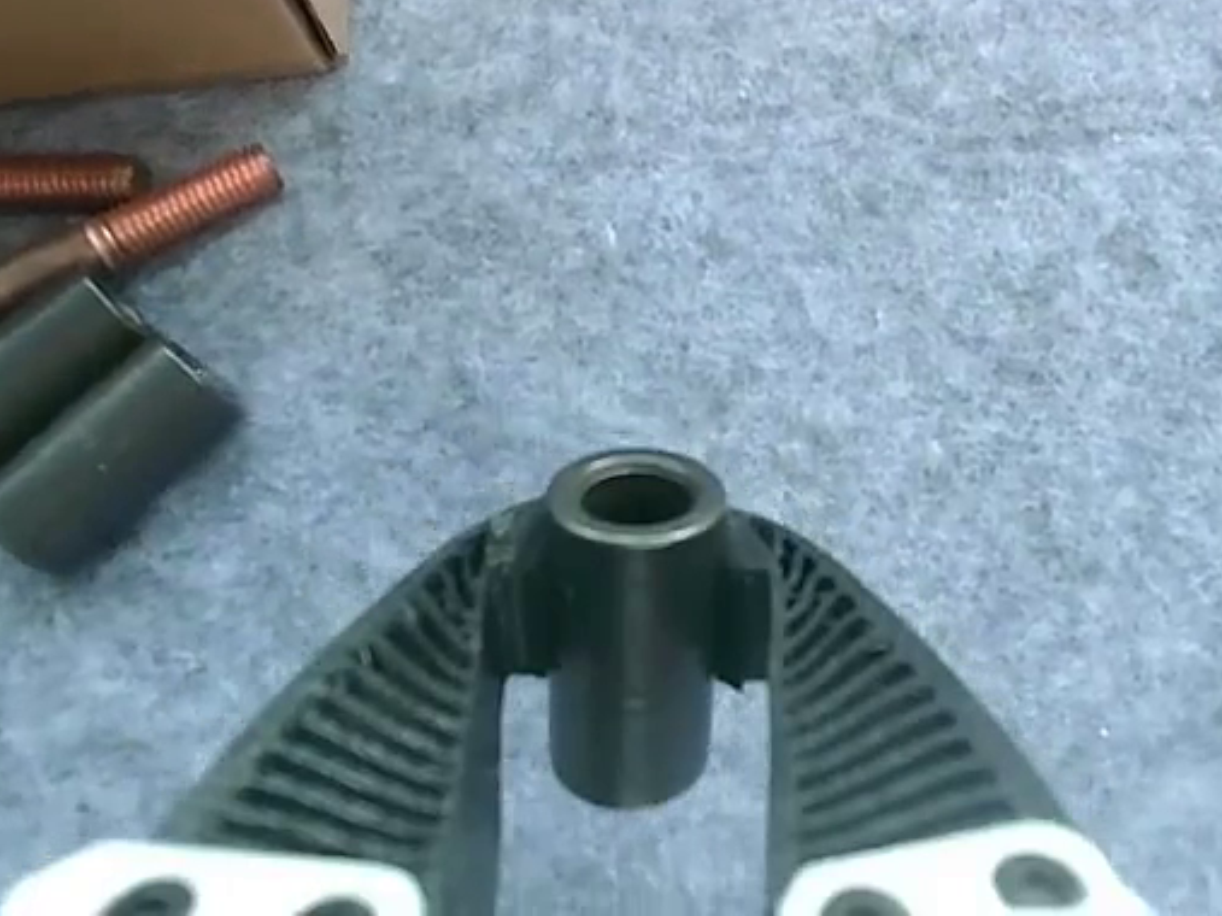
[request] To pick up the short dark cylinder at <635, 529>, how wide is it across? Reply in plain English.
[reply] The breadth of the short dark cylinder at <635, 529> is about 1.5 centimetres.
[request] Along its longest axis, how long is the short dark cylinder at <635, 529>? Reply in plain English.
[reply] In the real world, the longest dimension of the short dark cylinder at <635, 529> is about 3.8 centimetres.
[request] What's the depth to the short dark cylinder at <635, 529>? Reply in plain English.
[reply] The distance between the lens and the short dark cylinder at <635, 529> is 10.8 centimetres.
